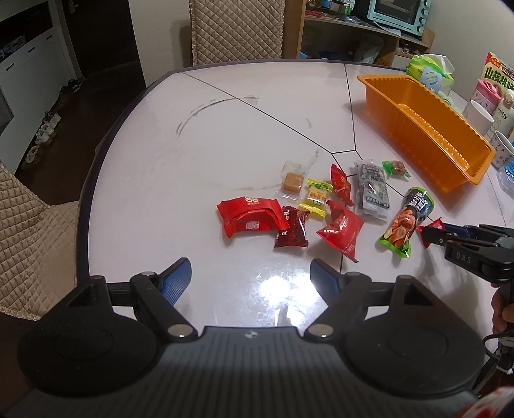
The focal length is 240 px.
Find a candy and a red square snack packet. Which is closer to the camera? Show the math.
Candy: pixel (318, 192), depth ≈ 27.1 cm
Red square snack packet: pixel (241, 213), depth ≈ 23.8 cm
Comparison: 23.8 < 27.1
Answer: red square snack packet
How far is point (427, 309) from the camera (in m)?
0.058
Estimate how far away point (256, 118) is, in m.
0.372
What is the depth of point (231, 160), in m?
0.316
